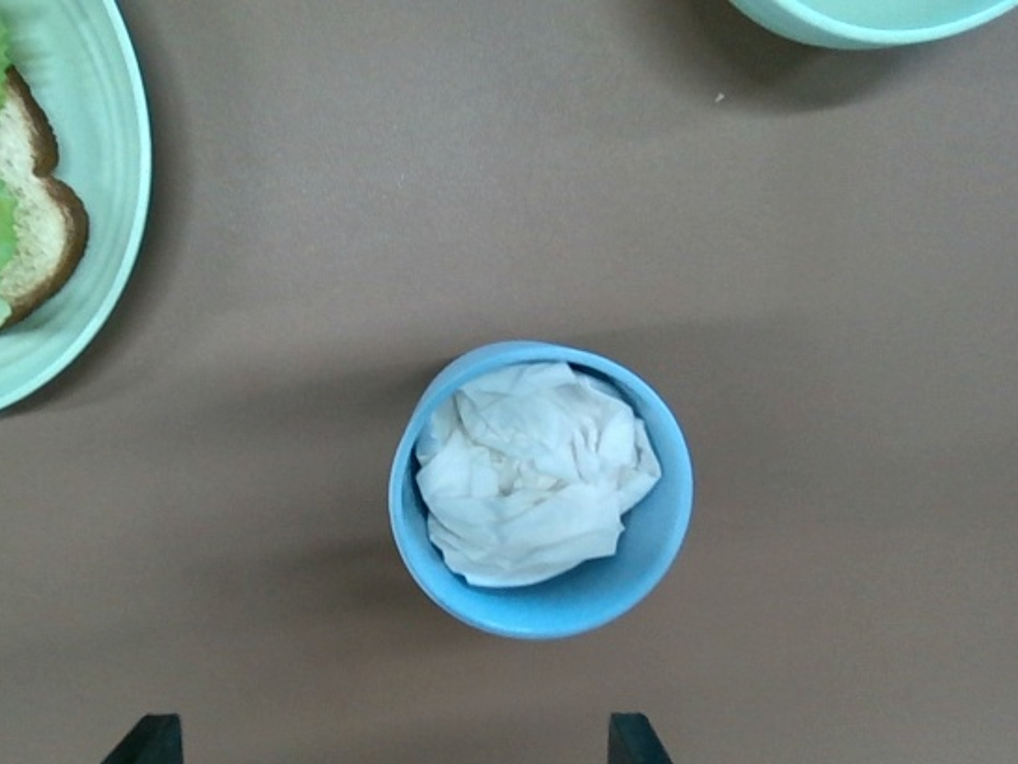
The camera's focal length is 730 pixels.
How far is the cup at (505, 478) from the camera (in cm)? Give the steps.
Actual span ≈ 8.1 cm
Edges: (401, 437), (679, 548)
Span in the image = √((679 - 401)² + (548 - 437)²) = 299 px
Distance = focal length × actual span / span in the image = 730 × 8.1 / 299 = 19.8 cm
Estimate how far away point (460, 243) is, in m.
0.271
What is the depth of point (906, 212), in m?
0.275
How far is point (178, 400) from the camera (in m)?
0.281
